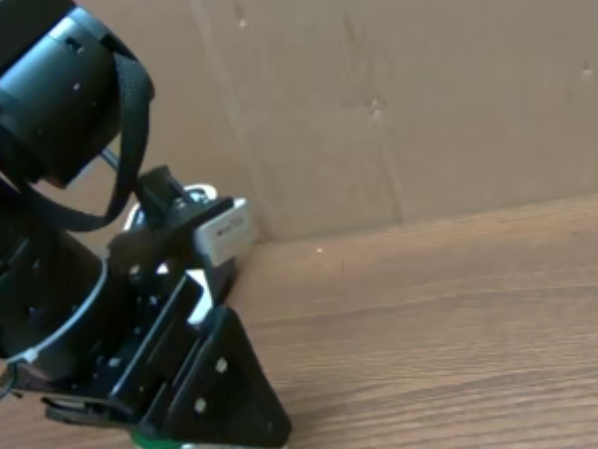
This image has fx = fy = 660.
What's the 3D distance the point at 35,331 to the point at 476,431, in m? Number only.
0.227

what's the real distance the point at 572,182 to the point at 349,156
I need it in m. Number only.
0.215

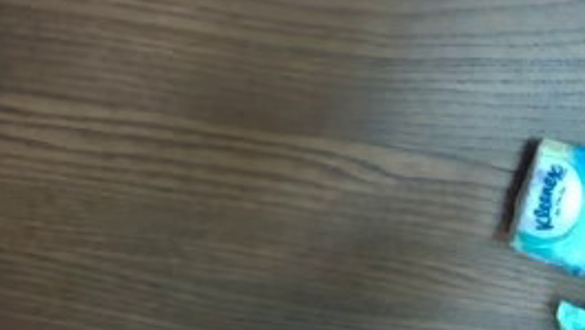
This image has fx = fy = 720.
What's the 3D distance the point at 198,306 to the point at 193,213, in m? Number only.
0.044

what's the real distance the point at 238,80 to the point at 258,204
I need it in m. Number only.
0.058

